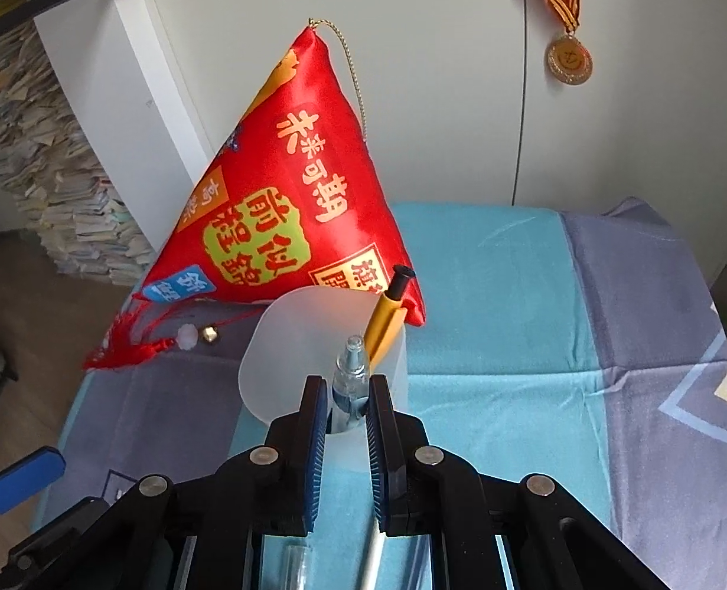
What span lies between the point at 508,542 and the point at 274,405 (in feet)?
0.350

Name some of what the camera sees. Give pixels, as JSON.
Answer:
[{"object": "clear pen", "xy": [349, 373]}]

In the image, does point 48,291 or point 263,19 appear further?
point 48,291

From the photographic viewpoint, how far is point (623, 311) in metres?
0.237

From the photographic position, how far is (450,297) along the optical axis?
10.77 inches

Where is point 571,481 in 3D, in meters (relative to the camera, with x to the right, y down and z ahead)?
(0.128, 0.113, 0.174)

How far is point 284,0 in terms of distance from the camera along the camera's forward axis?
35.8 centimetres

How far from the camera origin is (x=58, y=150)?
0.668 meters

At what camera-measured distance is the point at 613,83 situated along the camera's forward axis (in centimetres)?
34.5

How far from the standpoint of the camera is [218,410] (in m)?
0.238

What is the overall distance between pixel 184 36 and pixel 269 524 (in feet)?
2.035

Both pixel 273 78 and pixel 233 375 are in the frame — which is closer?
pixel 273 78

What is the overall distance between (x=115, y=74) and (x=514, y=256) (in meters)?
0.623

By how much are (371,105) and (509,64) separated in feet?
0.674

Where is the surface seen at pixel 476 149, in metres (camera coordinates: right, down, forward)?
(0.171, -0.216, 0.495)

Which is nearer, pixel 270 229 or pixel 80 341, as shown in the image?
pixel 270 229

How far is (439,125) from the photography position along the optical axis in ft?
1.569

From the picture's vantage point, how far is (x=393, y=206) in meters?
0.353
